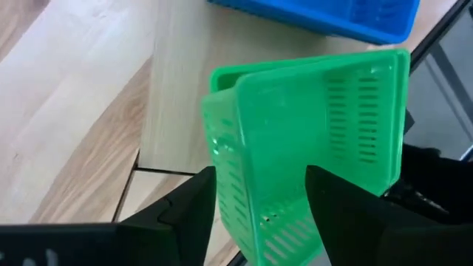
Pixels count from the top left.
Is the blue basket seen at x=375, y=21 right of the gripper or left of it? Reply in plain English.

Right for the blue basket seen at x=375, y=21.

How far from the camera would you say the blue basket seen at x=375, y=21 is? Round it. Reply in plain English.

I'd say 19 cm.

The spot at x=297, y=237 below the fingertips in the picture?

Yes.

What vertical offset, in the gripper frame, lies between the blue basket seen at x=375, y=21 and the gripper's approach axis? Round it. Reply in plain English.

8 cm up.

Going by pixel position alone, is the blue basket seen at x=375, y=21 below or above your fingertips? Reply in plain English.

The blue basket seen at x=375, y=21 appears above the fingertips in the photo.

